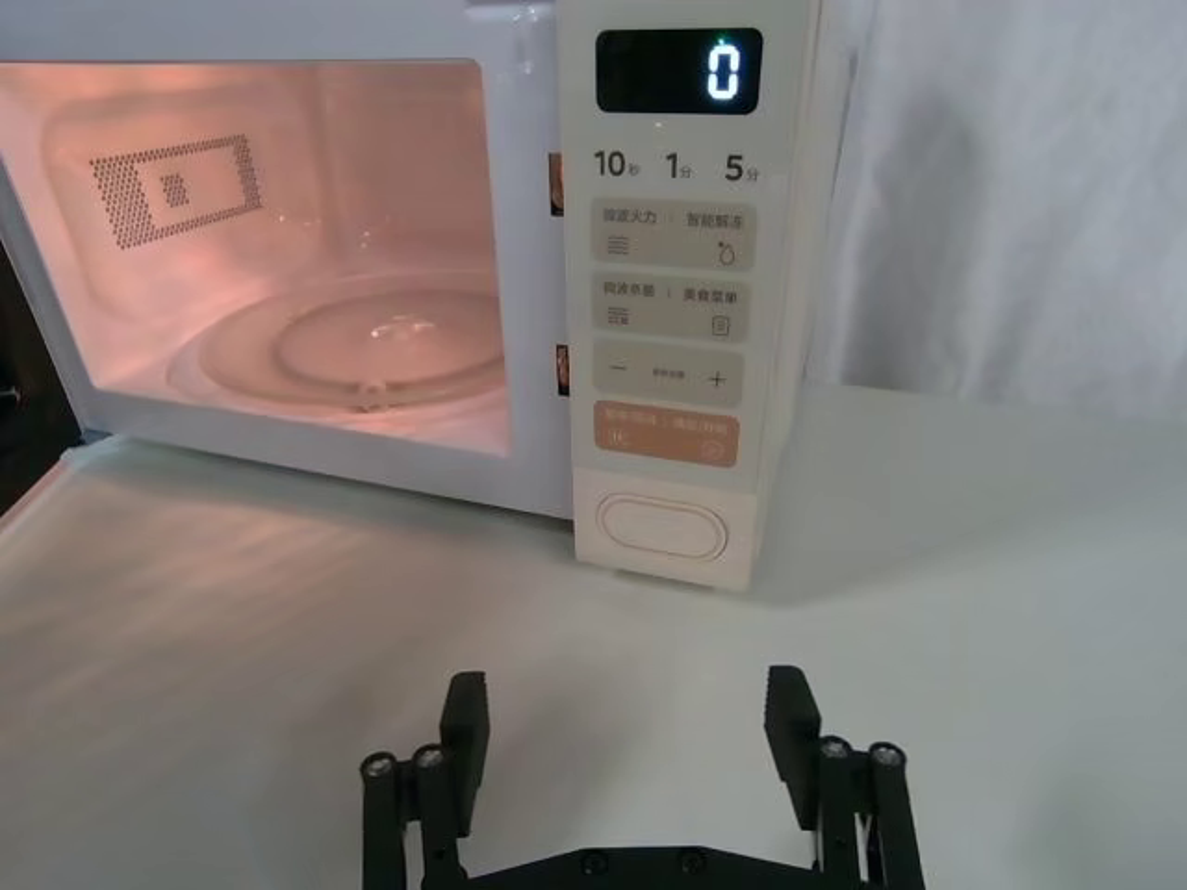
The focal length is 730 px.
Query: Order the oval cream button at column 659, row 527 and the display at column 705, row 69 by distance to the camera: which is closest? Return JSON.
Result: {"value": "display"}
